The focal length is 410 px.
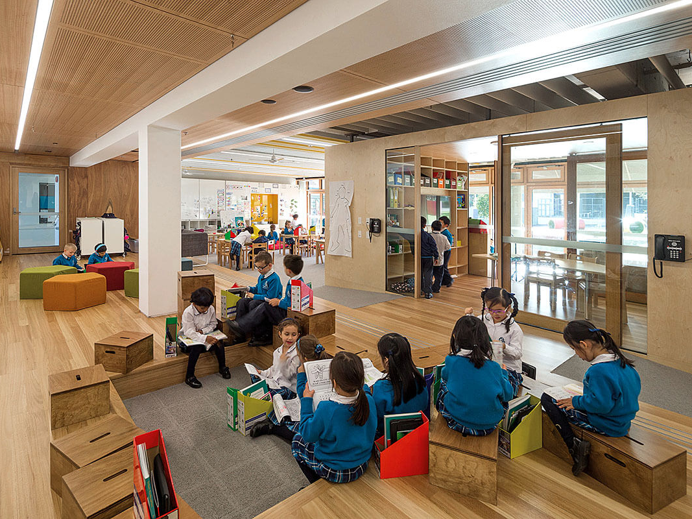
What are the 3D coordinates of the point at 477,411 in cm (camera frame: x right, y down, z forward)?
(71, 83, 226)

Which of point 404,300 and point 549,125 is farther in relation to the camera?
point 404,300

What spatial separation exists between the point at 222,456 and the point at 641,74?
5.83m

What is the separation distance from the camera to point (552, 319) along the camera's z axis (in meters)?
5.26

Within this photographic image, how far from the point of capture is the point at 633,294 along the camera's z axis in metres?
4.46

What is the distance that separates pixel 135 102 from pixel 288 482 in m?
4.89

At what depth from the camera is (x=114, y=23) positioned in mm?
2996

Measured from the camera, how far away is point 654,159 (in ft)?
13.6

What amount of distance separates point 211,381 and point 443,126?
19.5ft

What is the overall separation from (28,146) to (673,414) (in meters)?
12.2

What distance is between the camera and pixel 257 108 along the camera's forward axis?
5.20 metres

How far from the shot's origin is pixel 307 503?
2.06 meters

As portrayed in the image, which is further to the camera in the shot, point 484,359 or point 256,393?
point 256,393

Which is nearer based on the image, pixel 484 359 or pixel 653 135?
pixel 484 359

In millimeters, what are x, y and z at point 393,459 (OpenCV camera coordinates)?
(258, 1098, 2263)

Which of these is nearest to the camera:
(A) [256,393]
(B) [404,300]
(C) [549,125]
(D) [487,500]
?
(D) [487,500]

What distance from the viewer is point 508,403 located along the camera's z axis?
8.46 feet

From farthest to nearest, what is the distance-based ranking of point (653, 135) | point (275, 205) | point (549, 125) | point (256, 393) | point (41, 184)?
point (275, 205) > point (41, 184) > point (549, 125) > point (653, 135) > point (256, 393)

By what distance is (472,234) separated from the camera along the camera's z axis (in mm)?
9470

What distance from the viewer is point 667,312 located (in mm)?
4141

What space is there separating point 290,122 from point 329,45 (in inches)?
134

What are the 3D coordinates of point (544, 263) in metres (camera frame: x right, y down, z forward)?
(2.50, 0.04, 5.27)

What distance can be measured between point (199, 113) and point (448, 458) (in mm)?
4268
